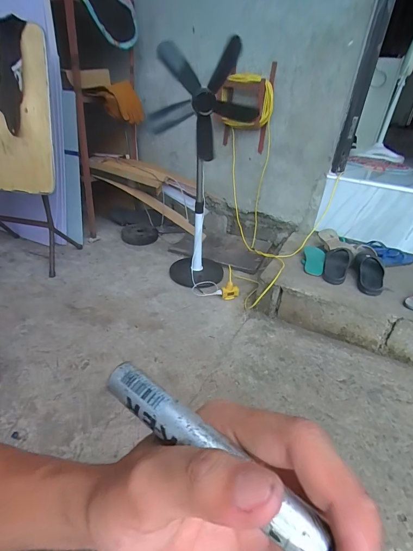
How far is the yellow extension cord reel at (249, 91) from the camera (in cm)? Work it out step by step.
Edge pixels: (272, 62), (262, 152)
True size ≈ 45.9 cm
Size in pixels = √((272 − 262)² + (152 − 62)²) = 91 px
Focal length ≈ 310 px
Distance from the camera = focal length × true size ÷ size in pixels = 310 × 45.9 ÷ 91 = 156.4 cm
